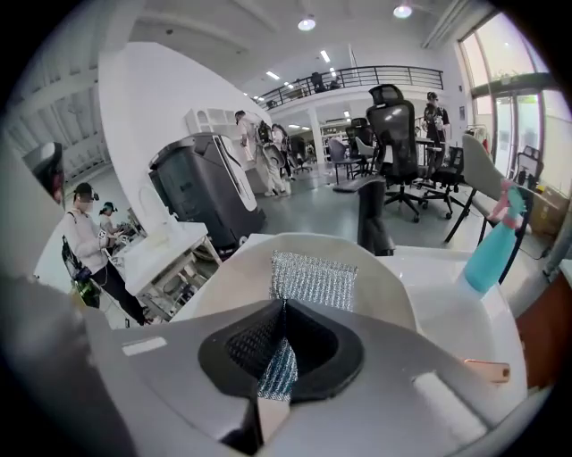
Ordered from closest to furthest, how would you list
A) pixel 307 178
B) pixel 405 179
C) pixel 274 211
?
pixel 405 179
pixel 274 211
pixel 307 178

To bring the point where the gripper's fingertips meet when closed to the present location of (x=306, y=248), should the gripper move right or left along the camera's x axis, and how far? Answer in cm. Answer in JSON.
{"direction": "right", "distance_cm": 4.6}

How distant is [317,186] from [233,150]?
183.7 cm

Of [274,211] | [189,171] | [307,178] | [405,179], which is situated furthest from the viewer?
[307,178]

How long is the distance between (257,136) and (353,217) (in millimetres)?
2033

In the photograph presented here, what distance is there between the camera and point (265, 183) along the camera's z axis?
2542 millimetres

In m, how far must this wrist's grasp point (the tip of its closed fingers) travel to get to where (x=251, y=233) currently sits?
1.30

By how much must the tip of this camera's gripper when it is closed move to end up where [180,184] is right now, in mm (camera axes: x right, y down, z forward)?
(-810, -416, 758)

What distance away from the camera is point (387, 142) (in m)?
0.93

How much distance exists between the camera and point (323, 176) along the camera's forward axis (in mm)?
3292

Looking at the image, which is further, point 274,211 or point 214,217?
point 274,211

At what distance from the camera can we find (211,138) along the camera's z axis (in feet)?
2.92

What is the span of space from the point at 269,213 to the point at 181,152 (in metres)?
1.32

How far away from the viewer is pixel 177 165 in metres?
0.79

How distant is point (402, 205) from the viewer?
1.31 m

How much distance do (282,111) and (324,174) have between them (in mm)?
4048

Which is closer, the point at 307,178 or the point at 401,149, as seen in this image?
the point at 401,149

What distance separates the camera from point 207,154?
2.895 feet

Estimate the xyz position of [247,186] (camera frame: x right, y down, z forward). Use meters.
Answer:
(-0.409, -0.463, 1.356)

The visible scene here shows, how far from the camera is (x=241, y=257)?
243 mm

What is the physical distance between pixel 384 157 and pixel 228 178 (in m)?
1.47

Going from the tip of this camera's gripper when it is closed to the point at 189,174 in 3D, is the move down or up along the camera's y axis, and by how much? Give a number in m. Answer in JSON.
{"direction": "up", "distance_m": 0.470}

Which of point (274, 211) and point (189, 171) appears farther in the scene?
point (274, 211)

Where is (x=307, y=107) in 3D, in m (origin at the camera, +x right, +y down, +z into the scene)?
(0.865, -5.034, 4.319)

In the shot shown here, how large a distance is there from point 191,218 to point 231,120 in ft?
8.19

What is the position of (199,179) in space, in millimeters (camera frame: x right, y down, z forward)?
(-643, -381, 872)

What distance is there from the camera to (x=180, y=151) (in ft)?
2.40
